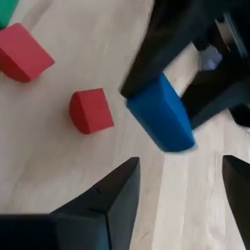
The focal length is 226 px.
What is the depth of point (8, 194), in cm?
15.3
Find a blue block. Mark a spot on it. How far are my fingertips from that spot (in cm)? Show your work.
Where the fingertips would meet: pixel (180, 164), depth ≈ 10.9 cm
Blue block: pixel (162, 123), depth ≈ 9.7 cm
Ahead = object depth - fingertip depth = 9.7 - 10.9 = -1.2 cm
Right of the fingertips ≈ -0.9 cm
Down from the fingertips ≈ -1.9 cm
Distance = √(ahead² + right² + down²) = √((-1.2)² + (-0.9)² + (-1.9)²) = 2.4 cm
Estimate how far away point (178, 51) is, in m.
0.109
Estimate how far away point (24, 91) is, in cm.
18.1
